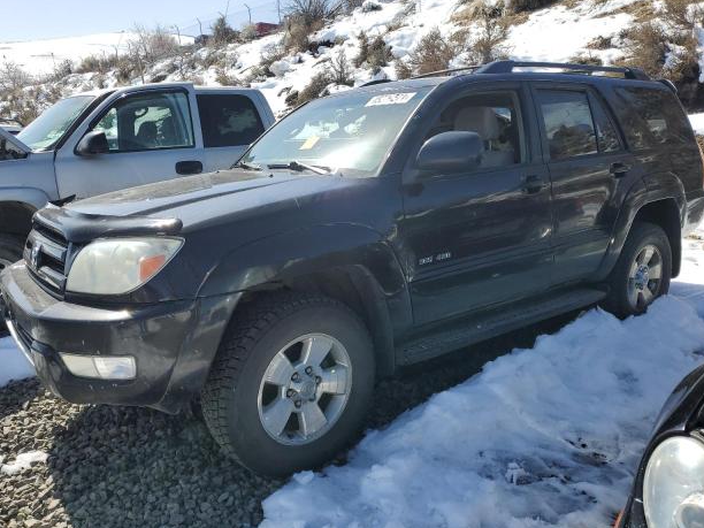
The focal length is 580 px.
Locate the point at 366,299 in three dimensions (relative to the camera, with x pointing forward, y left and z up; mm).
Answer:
(2828, -70, -174)

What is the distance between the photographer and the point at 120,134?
5.24 metres

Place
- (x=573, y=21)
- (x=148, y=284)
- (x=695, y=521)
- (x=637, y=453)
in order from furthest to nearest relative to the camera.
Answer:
(x=573, y=21) > (x=637, y=453) > (x=148, y=284) > (x=695, y=521)

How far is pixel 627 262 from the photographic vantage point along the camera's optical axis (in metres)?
4.34

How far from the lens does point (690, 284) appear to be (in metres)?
5.18

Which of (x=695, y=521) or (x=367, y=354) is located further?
(x=367, y=354)

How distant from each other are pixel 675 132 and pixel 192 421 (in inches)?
168

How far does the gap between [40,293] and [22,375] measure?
1471mm

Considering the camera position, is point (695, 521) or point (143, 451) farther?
point (143, 451)

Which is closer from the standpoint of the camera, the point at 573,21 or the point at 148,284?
the point at 148,284

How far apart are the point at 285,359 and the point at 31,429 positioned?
1.67 meters

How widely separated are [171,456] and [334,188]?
5.00ft

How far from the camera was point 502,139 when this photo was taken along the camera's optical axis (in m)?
3.67

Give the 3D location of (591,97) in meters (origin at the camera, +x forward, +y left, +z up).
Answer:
(4.21, -1.73, 1.20)

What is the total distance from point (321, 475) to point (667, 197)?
11.5 feet

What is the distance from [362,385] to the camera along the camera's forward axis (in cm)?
282

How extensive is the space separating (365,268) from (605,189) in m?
2.22

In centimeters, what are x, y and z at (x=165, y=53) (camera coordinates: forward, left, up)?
(3208, 1033, 1163)

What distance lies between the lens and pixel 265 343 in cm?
246

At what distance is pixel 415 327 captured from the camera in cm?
309

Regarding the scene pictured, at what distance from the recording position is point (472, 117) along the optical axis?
3.55 meters

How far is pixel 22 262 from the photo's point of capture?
3157 millimetres

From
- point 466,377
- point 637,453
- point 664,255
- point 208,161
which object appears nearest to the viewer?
point 637,453
